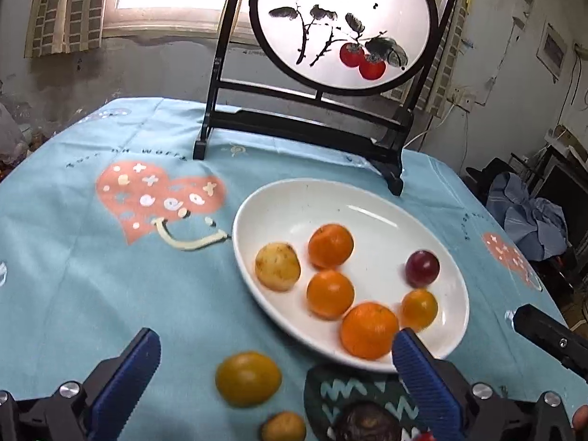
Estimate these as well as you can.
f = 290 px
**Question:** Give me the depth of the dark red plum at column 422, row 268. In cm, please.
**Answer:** 27.5 centimetres

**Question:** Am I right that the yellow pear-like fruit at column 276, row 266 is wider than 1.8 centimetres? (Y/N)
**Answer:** Y

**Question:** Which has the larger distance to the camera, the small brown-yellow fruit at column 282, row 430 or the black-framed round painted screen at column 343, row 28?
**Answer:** the black-framed round painted screen

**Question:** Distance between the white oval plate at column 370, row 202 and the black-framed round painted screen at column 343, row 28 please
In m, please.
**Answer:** 0.284 metres

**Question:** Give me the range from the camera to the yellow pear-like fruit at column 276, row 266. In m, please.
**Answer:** 0.227 metres

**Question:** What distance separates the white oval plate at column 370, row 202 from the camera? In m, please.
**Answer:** 0.368 metres

